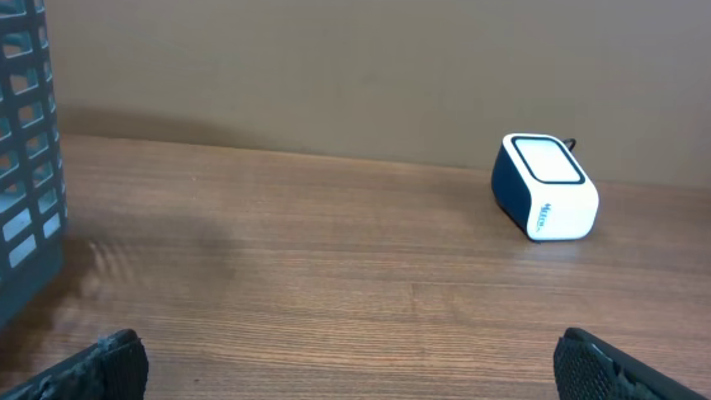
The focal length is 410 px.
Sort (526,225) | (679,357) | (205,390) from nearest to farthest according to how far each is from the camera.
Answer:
(205,390) < (679,357) < (526,225)

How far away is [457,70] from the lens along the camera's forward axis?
573 millimetres

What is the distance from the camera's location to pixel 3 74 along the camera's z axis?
24.9 cm

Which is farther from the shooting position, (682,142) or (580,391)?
(682,142)

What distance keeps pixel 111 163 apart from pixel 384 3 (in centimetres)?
40.7

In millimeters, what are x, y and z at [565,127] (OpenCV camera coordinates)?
(313, -108, 615)

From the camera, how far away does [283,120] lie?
60.5 centimetres

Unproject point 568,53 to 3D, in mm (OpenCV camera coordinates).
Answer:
(290, -199, 563)

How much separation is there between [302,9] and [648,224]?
1.758ft

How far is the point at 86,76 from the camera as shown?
57.0cm

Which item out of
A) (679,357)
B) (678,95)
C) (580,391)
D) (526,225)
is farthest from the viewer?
(678,95)

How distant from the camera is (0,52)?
0.802ft

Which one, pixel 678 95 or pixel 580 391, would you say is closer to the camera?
pixel 580 391

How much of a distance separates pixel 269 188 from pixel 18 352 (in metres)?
0.296

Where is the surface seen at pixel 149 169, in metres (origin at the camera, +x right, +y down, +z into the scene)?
(-0.265, -0.039, 0.526)

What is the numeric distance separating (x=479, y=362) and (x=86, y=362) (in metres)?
0.293

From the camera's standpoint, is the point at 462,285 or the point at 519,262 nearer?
the point at 462,285

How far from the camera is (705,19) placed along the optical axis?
0.543 metres

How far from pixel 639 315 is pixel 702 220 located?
0.990 ft

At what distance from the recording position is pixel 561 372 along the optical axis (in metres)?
0.091

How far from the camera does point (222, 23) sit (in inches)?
21.19

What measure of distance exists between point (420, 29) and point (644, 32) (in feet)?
0.981

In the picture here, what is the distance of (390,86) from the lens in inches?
22.94
